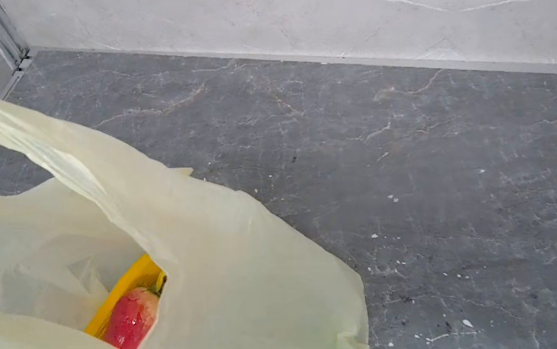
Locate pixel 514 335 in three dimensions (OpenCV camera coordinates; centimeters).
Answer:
(22.5, 14.5, 39.9)

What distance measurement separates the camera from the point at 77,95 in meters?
0.670

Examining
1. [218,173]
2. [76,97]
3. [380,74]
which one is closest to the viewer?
[218,173]

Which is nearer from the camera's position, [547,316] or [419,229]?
[547,316]

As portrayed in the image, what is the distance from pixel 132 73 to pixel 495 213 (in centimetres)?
55.8

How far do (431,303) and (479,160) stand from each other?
0.184m

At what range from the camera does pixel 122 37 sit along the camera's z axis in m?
0.727

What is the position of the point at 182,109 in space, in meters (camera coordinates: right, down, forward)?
(-0.145, -0.087, 0.623)

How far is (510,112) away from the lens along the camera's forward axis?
550 mm

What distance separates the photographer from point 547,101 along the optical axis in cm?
55.2

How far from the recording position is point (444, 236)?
46.4cm

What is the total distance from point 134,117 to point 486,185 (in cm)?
48.5

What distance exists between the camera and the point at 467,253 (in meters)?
0.451

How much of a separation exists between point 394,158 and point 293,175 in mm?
127

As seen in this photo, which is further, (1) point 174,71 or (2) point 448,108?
(1) point 174,71

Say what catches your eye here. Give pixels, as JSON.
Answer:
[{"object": "red strawberry", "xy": [131, 317]}]

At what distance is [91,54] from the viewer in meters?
0.723

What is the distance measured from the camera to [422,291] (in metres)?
0.433
